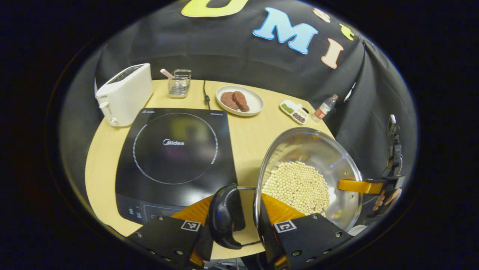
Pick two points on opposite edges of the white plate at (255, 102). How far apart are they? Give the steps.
Actual size ≈ 22.1 cm
Edge pixels: (215, 94), (263, 107)
Size in pixels = sqrt((263 - 215)^2 + (107 - 94)^2) = 50 px
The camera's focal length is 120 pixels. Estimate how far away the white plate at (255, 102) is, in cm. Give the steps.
Depth = focal length * actual size / size in pixels = 120 * 22.1 / 50 = 53.0 cm
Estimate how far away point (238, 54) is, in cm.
49.1
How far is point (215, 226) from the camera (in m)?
0.071
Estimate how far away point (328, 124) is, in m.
0.911
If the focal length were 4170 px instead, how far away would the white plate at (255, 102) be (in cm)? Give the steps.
Depth = focal length * actual size / size in pixels = 4170 * 22.1 / 50 = 1843.1 cm
